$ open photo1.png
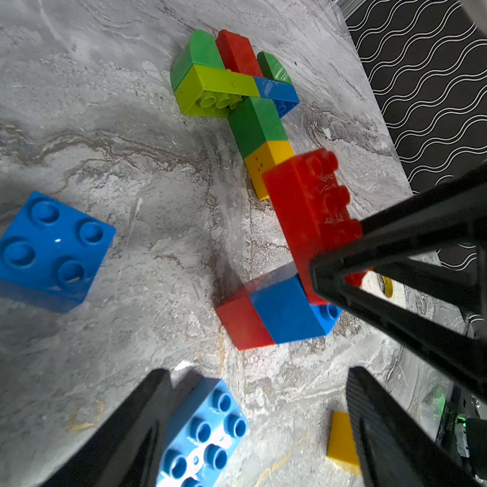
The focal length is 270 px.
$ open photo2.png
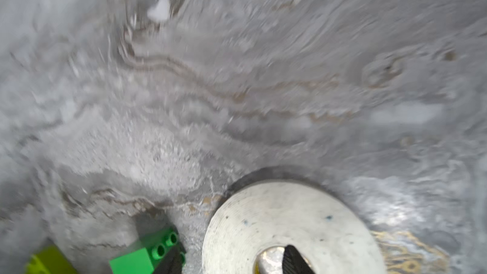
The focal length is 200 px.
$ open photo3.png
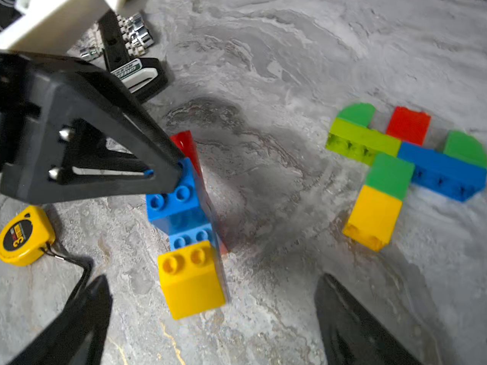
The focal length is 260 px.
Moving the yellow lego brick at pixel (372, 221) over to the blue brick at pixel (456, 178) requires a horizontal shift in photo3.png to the right.
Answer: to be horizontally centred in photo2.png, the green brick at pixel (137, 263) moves right.
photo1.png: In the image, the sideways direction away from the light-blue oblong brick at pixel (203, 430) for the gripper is right.
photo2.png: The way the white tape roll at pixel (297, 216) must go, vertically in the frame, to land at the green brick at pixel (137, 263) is down.
